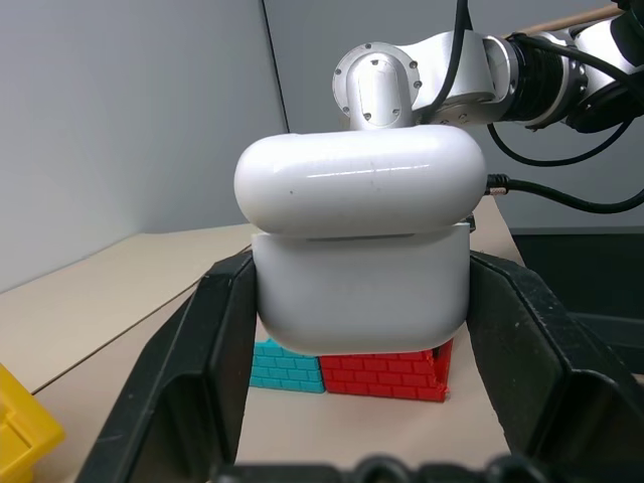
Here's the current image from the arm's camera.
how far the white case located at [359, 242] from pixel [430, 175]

2.1 centimeters.

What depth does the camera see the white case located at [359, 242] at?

8.7 centimeters.

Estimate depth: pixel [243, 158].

7.9 centimeters.

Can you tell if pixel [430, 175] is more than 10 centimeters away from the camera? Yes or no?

No.

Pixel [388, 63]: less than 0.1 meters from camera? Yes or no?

No.

